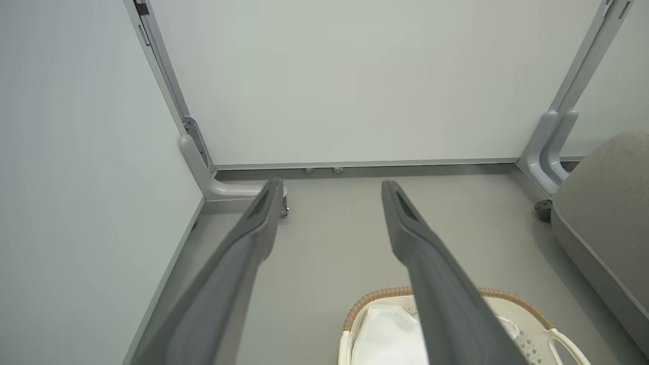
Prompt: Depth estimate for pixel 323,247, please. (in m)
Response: 0.605

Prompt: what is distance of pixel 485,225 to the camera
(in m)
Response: 0.644

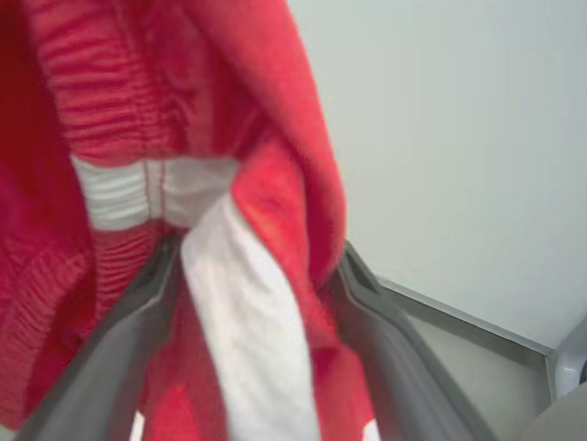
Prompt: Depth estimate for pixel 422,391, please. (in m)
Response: 0.067

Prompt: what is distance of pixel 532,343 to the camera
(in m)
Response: 0.698

